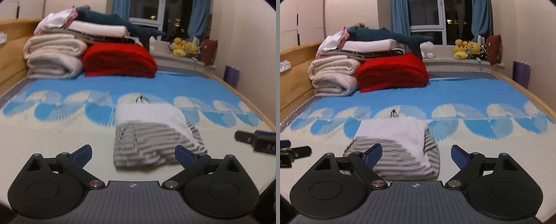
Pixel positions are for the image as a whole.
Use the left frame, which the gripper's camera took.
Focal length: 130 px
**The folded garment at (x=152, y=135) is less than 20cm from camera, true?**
no

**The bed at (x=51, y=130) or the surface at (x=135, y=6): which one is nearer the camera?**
the bed at (x=51, y=130)

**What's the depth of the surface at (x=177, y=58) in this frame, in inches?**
54.6in

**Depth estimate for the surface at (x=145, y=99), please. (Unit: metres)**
0.688m

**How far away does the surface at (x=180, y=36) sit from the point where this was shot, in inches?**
74.8in

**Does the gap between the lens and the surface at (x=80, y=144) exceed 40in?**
no

